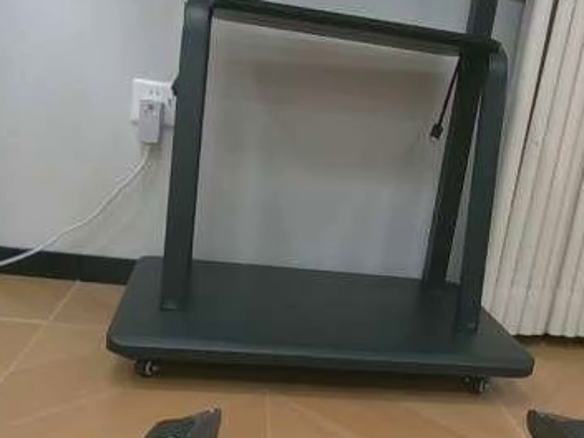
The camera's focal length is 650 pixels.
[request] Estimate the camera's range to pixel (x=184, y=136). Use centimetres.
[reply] That's 106.3 centimetres.
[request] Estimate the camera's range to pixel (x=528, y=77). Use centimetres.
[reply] That's 124.0 centimetres.
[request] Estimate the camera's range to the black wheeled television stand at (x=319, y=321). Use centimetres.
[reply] That's 112.0 centimetres.
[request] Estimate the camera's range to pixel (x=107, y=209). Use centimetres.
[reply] That's 139.2 centimetres.
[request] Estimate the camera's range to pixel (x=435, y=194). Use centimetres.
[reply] That's 141.7 centimetres.
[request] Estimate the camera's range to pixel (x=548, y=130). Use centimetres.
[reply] That's 124.5 centimetres.
